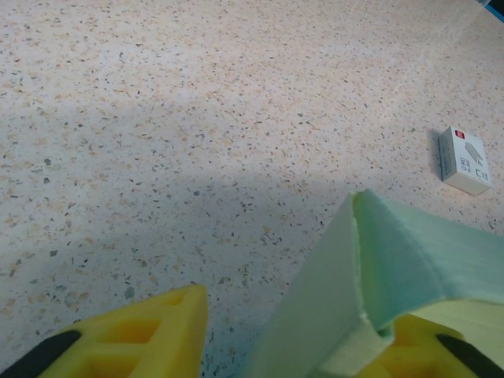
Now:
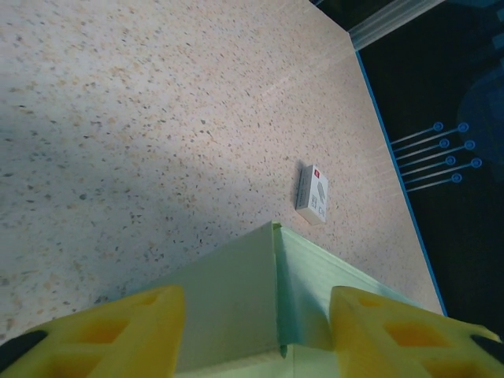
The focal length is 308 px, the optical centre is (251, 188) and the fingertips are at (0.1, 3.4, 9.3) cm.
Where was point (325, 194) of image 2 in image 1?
[482, 156]
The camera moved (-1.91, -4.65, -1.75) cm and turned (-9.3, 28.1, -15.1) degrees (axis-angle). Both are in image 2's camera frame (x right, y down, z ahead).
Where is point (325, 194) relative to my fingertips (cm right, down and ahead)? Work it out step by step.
Same point in image 1: (482, 156)
Lens distortion: small
Corrected for the turn = (482, 156) rotated by (9.3, -28.1, 15.1) degrees = (307, 148)
Shift in y = 148 - 194 = -46 px
Pixels from centre = 148 - 188 = -40 px
Depth = (focal length · move down - pixels from centre · move ahead) / shift = (308 · (-4.65) - (-40) · (-1.75)) / (-46) = (-1432.2 - 70) / (-46) = -1502.2 / (-46) = 32.7 cm
Right of the camera = (x - centre x) · depth / focal length = (325 - 251) · 32.7 / 308 = 7.9 cm
Down from the camera = (y - centre y) · depth / focal length = (194 - 188) · 32.7 / 308 = 0.6 cm
Offset = (right, down, depth) - fingertips = (7.9, 0.6, 32.7) - (0.1, 3.4, 9.3) = (7.8, -2.8, 23.4) cm
Between the fingers? no
